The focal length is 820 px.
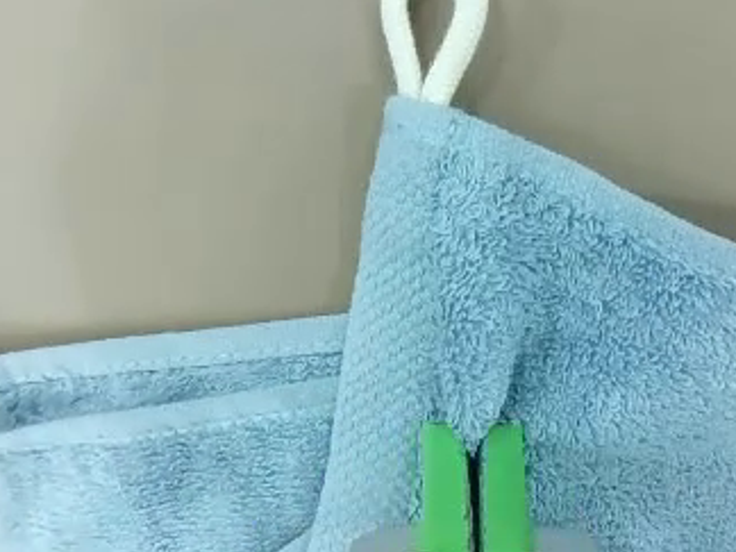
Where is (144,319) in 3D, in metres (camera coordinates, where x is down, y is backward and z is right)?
(0.009, -0.172, -0.048)

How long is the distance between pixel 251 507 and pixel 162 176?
0.076 metres

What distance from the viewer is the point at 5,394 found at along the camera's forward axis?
7.08 inches

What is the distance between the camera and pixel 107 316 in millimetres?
173

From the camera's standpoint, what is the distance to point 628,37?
14.5cm

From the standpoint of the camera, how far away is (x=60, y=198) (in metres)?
0.166

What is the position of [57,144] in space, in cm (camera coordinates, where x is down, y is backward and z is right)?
(-2.7, -16.2, -6.5)

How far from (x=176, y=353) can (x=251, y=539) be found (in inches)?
1.91

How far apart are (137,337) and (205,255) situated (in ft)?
0.082

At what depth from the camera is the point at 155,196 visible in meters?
0.163

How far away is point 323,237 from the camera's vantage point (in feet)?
0.533

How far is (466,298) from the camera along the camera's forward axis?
143 millimetres

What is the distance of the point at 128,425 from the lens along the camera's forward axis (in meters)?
0.178

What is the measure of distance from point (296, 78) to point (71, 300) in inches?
2.73

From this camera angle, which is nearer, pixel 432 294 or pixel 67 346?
pixel 432 294

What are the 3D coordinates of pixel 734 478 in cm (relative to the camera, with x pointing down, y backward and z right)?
(4.0, -14.5, 7.0)

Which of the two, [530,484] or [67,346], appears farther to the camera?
[67,346]

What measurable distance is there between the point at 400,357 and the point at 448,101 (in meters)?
0.047

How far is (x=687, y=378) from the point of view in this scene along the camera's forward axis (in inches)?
5.57

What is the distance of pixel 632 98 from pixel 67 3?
0.374 ft

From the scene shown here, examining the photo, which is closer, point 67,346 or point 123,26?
point 123,26
